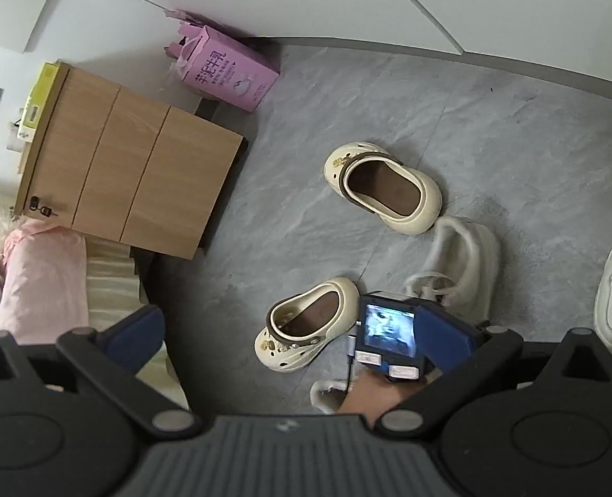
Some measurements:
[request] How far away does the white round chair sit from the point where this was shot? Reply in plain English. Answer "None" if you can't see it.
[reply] None
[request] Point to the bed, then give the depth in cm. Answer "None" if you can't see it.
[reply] x=20, y=279, 83.0 centimetres
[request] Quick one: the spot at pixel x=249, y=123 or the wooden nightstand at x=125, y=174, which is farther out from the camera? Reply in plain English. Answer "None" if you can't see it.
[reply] The spot at pixel x=249, y=123 is further.
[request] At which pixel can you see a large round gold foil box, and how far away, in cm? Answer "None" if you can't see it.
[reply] None
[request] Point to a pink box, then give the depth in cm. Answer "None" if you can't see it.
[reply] x=225, y=74, 100.9 centimetres
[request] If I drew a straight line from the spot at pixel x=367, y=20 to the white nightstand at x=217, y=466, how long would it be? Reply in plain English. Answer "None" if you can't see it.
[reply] None
